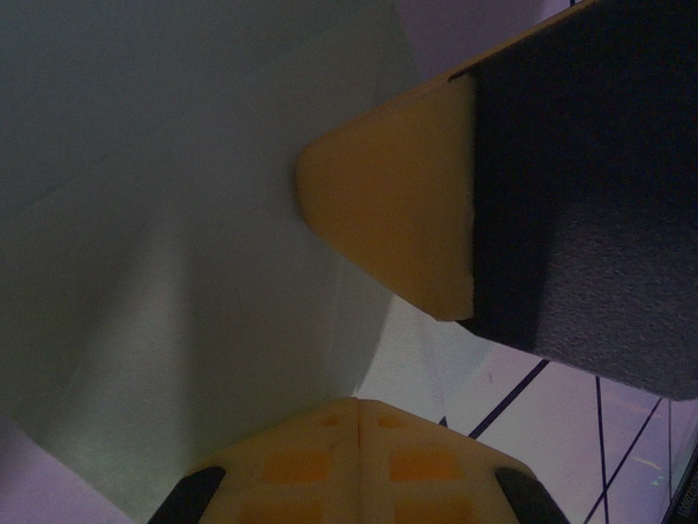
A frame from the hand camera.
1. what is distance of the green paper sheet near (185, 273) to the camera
7.2cm.
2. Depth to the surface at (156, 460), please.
7.2cm.
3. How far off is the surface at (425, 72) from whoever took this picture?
10.4cm.
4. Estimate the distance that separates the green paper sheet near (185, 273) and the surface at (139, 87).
3.0cm.
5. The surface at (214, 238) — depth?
7.5cm.
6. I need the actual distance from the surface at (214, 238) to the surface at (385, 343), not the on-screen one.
5.0cm.
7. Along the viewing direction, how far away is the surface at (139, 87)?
6.5cm.
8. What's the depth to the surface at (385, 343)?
10.4cm.
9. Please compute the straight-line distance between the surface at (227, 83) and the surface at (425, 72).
5.2cm.
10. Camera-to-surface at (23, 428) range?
6.0cm.
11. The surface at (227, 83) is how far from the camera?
7.3cm.
